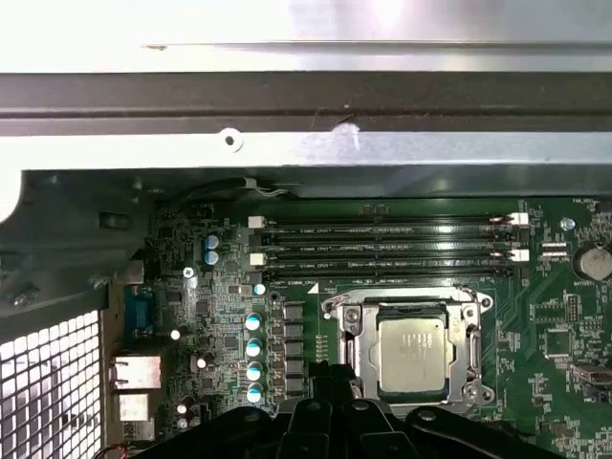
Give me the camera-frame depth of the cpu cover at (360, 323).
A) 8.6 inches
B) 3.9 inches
A) 8.6 inches

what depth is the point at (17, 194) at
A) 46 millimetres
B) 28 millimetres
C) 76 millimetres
C) 76 millimetres

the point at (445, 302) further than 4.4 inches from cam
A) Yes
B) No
A) Yes

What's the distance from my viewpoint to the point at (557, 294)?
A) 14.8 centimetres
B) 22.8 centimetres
B) 22.8 centimetres

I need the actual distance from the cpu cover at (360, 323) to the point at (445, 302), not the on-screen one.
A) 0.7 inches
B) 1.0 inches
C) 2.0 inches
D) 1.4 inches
C) 2.0 inches

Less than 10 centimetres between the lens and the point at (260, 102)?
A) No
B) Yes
B) Yes

